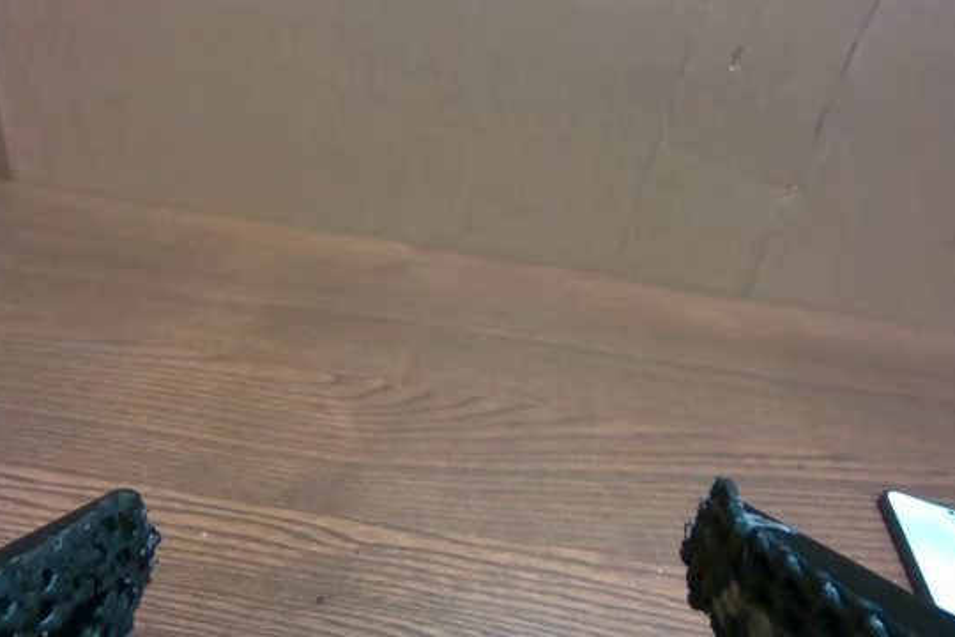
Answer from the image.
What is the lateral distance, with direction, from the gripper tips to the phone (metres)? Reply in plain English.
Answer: In the left-right direction, the phone is displaced from the claw by 0.302 m to the right.
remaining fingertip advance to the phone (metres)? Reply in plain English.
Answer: The axial distance from the jaws to the phone is 0.175 m.
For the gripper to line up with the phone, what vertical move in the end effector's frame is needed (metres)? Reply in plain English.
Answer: Aligning the fingers with the phone, as seen in the wrist camera, takes a vertical move of 0.191 m down.
